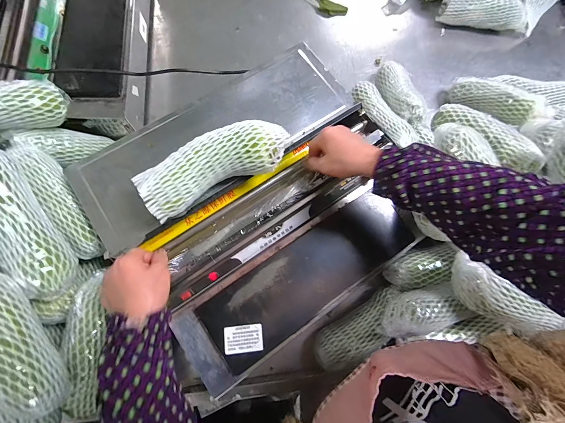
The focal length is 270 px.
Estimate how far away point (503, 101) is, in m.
0.599
